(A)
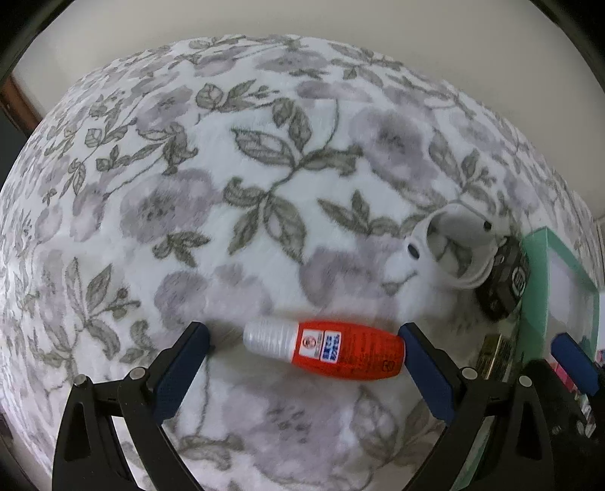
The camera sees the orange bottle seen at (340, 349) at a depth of 10 centimetres.
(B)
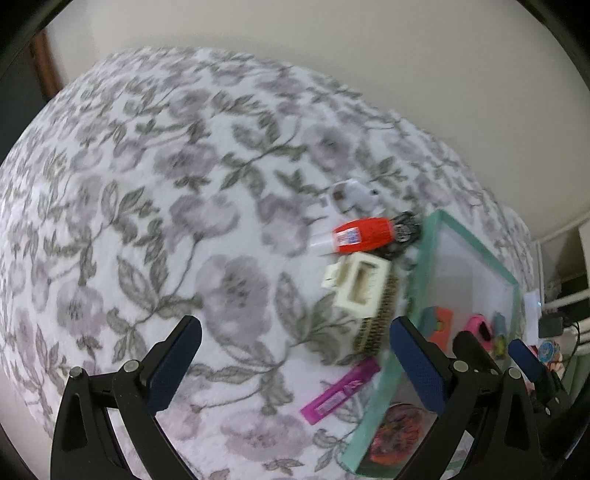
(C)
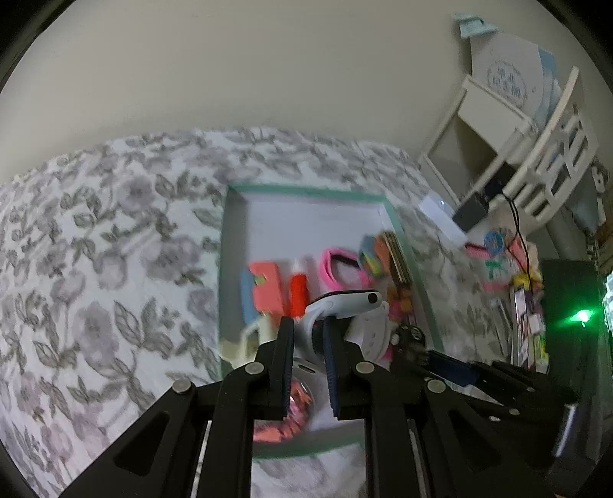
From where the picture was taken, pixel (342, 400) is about 7 centimetres away.
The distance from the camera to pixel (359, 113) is 43 centimetres.
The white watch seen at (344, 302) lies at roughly 12 centimetres from the camera.
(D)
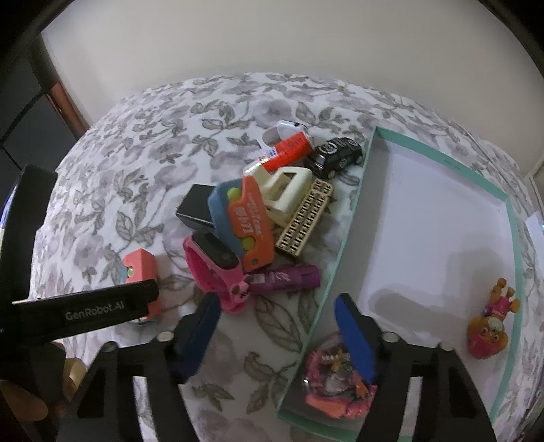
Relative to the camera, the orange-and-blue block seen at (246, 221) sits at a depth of 15 centimetres.
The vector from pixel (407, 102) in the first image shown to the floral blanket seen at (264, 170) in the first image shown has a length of 16 centimetres.
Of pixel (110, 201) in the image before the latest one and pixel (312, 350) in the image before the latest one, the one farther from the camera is pixel (110, 201) in the image before the latest one.
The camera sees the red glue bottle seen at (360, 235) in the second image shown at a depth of 19 centimetres.
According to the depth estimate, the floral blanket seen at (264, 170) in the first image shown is 14 centimetres from the camera.
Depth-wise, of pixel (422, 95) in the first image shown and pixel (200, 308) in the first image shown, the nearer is pixel (200, 308) in the first image shown.
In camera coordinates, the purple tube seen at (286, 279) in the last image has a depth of 16 centimetres.
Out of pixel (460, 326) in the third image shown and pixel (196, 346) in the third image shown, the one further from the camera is pixel (460, 326) in the third image shown.
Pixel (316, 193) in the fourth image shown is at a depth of 18 centimetres.
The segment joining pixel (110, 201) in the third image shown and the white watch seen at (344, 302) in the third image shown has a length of 35 centimetres.
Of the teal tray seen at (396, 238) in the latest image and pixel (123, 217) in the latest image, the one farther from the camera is pixel (123, 217) in the latest image.
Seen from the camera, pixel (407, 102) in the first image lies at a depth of 17 centimetres.
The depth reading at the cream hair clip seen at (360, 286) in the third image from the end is 18 centimetres.
